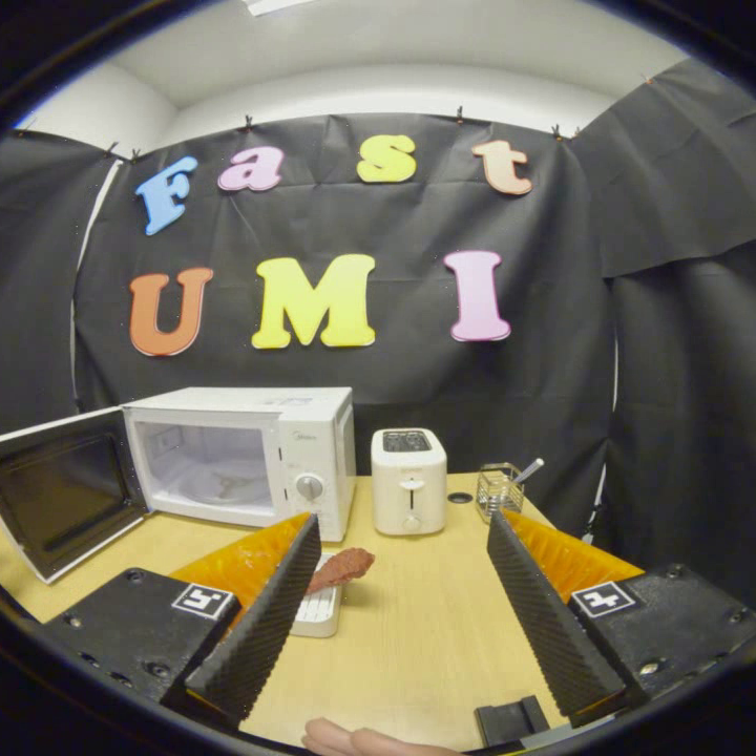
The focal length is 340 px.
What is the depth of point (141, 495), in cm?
48.0
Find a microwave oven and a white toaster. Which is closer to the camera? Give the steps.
Microwave oven: at (223, 455), depth ~ 75.0 cm
White toaster: at (404, 447), depth ~ 60.0 cm
Comparison: 60.0 < 75.0
Closer: white toaster
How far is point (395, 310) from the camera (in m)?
0.928
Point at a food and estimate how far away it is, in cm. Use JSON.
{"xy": [343, 568], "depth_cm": 33.3}
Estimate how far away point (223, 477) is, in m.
0.648
